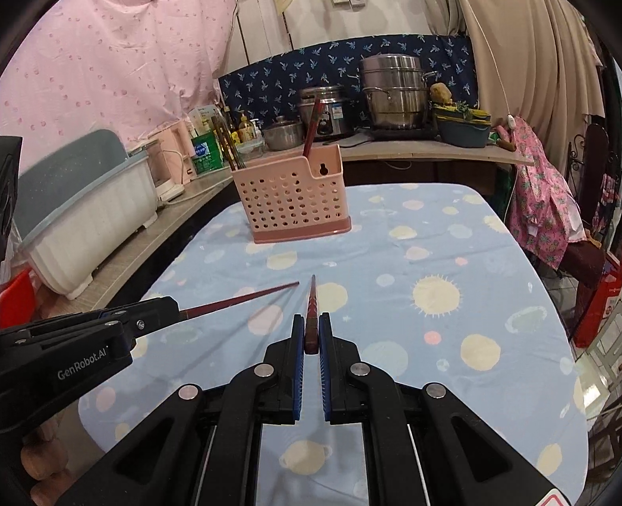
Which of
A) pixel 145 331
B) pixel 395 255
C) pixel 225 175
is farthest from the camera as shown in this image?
pixel 225 175

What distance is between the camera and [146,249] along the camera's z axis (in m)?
0.423

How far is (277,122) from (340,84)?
42.8cm

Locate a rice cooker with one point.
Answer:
[327, 110]

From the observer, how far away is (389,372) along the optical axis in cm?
20.7

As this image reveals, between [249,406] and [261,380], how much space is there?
1.2 centimetres

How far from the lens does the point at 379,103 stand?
810 mm

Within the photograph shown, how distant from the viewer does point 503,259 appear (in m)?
0.283

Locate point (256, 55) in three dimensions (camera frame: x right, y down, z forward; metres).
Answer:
(-0.325, -1.190, 1.093)

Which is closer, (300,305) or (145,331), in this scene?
(145,331)

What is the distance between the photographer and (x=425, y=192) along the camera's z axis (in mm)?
504

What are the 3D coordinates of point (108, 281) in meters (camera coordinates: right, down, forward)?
(-0.392, 0.050, 0.350)

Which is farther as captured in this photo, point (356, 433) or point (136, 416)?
point (136, 416)

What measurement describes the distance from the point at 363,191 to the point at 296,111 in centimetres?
95.2

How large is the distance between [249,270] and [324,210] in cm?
15.9

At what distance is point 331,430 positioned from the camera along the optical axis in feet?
0.565

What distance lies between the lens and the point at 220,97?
1202 mm

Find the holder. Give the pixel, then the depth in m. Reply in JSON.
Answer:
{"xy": [295, 197], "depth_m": 0.398}

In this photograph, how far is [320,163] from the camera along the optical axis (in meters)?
0.420
